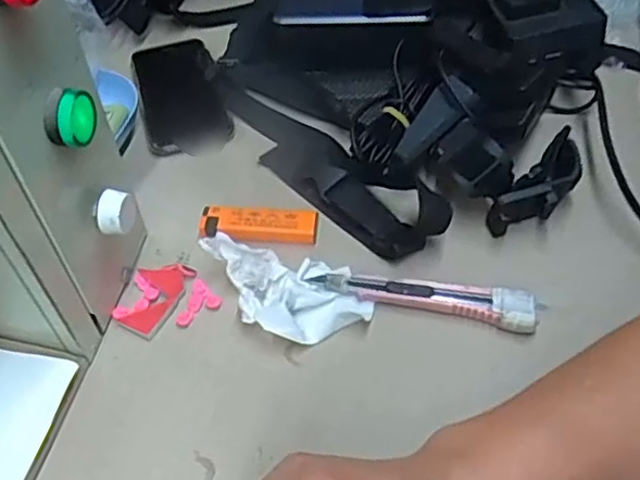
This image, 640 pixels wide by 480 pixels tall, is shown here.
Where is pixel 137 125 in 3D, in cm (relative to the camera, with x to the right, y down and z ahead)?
(-15.1, -9.4, 53.5)

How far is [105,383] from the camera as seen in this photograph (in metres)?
0.383

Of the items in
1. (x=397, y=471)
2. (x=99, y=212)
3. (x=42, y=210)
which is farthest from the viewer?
(x=99, y=212)

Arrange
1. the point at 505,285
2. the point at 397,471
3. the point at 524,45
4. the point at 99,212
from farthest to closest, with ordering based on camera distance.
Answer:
the point at 524,45 → the point at 505,285 → the point at 99,212 → the point at 397,471

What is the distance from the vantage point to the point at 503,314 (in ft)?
1.310

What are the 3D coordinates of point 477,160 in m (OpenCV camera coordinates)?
(0.099, -0.050, 0.432)

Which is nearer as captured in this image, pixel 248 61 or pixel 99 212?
pixel 99 212

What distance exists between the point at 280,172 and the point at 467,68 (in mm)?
153

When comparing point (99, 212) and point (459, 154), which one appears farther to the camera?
point (459, 154)

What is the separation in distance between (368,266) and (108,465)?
0.673 ft

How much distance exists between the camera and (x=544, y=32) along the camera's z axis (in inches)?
19.97

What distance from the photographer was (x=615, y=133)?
0.601 meters

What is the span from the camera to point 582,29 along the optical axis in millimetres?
503

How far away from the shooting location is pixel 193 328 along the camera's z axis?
410 millimetres

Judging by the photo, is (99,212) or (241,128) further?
(241,128)

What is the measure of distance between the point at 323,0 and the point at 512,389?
0.342 metres

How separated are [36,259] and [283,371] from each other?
15.6cm

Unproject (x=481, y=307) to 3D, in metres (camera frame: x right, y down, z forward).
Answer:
(0.097, 0.041, 0.406)

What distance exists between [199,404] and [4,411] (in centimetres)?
11.0

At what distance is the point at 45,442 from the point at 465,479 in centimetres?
22.7

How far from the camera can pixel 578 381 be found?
317 millimetres

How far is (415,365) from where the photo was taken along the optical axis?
40.0cm

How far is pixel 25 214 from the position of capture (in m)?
0.310
